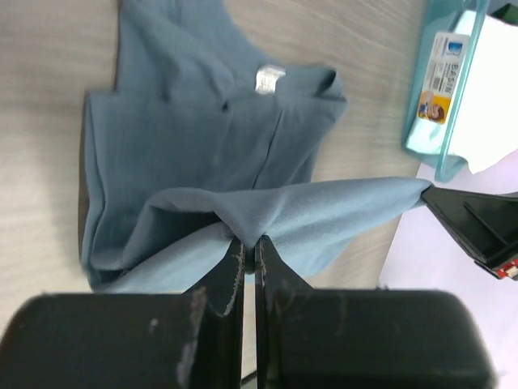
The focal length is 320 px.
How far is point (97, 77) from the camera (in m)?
0.204
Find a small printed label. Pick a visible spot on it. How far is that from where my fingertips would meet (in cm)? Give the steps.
Where the fingertips would meet: at (252, 235), depth ~ 14.9 cm
Small printed label: at (450, 46), depth ~ 43.0 cm
Ahead = object depth - fingertip depth = 43.0 - 14.9 = 28.1 cm
Right of the fingertips ~ 26.4 cm
Down from the fingertips ~ -22.3 cm
Straight-line distance = sqrt(ahead**2 + right**2 + down**2) = sqrt(28.1**2 + 26.4**2 + (-22.3)**2) = 44.5 cm
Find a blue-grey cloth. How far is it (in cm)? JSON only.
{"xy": [200, 161], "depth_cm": 27.9}
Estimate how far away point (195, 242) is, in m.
0.174
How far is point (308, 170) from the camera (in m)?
0.383
